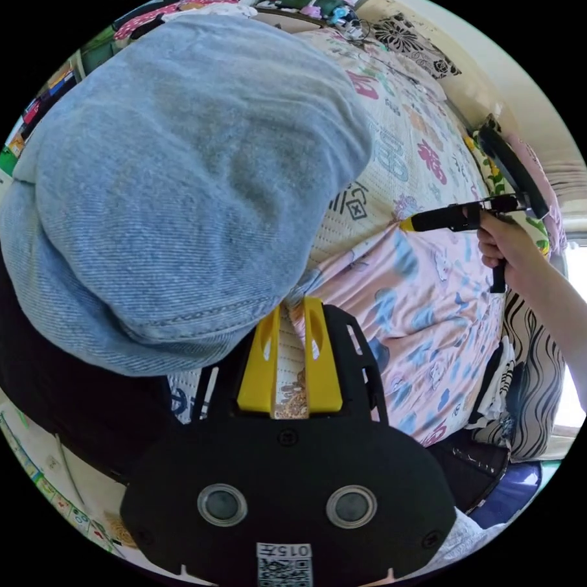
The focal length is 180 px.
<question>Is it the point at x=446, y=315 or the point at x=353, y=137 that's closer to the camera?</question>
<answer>the point at x=353, y=137</answer>
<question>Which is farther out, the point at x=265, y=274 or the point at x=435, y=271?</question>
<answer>the point at x=435, y=271</answer>
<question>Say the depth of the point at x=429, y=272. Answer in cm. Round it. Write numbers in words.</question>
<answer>twenty-two centimetres</answer>
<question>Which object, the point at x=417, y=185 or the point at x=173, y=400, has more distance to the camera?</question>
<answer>the point at x=417, y=185</answer>
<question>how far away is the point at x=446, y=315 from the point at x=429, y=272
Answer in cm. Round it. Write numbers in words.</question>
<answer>eight centimetres</answer>
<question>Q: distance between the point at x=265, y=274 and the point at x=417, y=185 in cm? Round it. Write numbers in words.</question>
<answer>thirty-two centimetres</answer>
